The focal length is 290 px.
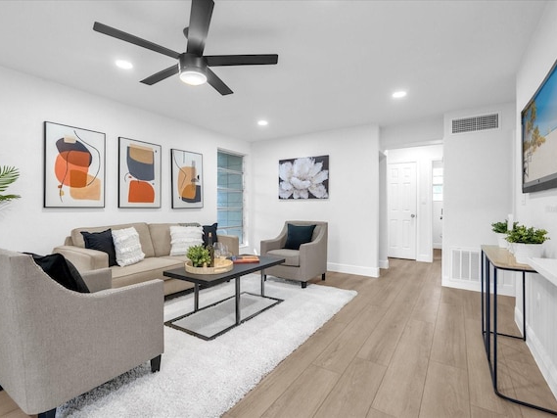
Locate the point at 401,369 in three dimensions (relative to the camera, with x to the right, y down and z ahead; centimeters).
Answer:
(86, 113, 206)

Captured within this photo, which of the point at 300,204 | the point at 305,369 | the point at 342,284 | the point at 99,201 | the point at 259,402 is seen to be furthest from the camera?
the point at 300,204

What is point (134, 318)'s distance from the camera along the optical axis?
170cm

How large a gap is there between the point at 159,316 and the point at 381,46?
8.97 ft

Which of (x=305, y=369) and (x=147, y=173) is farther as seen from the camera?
(x=147, y=173)

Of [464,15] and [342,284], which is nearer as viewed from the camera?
[464,15]

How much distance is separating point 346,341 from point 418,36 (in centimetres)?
257

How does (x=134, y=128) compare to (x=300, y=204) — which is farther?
(x=300, y=204)

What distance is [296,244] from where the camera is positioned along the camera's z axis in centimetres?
449

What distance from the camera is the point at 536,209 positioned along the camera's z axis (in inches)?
87.6

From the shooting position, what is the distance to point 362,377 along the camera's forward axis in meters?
1.96

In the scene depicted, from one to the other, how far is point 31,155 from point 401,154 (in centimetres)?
649

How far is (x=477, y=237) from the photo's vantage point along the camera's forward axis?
4016 mm

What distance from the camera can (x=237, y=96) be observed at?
3.56 meters

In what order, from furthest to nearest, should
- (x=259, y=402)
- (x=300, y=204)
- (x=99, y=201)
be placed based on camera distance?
(x=300, y=204) > (x=99, y=201) > (x=259, y=402)

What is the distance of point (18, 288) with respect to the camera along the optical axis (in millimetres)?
1246

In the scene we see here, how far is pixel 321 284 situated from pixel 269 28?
3273 mm

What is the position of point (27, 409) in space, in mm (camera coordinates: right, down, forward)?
(-1182, 945, 1320)

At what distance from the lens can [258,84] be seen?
127 inches

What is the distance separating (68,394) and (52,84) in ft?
10.3

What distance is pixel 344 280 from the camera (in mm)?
4485

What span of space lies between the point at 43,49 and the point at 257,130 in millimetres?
3223

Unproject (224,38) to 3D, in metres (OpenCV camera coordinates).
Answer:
(-0.44, -1.39, 2.34)
